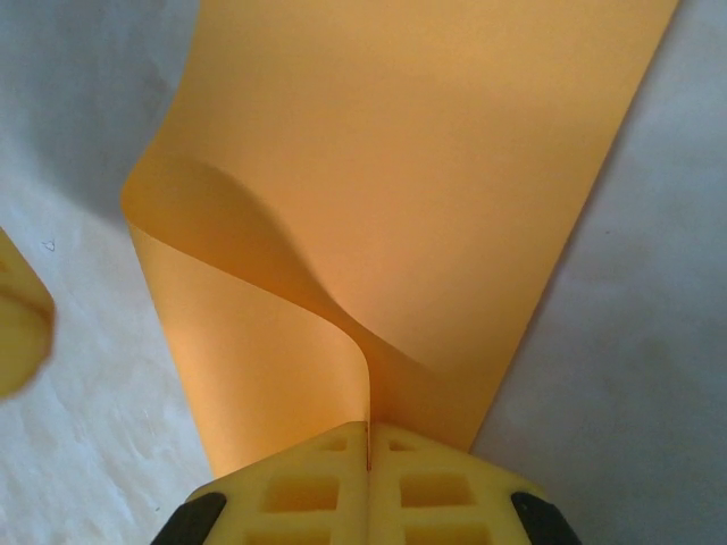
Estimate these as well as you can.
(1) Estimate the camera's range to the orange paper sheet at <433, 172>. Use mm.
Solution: 81 mm
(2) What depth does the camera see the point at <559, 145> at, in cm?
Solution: 7.1 cm
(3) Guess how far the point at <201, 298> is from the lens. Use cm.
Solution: 11.0 cm
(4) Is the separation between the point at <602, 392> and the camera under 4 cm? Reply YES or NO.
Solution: NO
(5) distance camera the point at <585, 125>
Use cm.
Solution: 6.9 cm
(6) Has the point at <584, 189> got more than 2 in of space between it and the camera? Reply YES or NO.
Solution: YES
